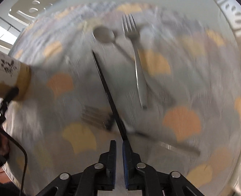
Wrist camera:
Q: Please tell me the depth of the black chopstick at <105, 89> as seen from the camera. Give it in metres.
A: Its depth is about 0.150 metres.
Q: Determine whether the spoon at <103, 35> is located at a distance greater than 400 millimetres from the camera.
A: no
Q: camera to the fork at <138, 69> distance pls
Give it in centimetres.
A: The fork at <138, 69> sits about 14.9 centimetres away.
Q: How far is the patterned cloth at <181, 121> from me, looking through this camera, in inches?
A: 5.0 inches.
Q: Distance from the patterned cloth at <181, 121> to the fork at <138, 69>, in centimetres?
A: Approximately 8.9 centimetres.
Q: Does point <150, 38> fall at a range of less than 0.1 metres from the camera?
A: no
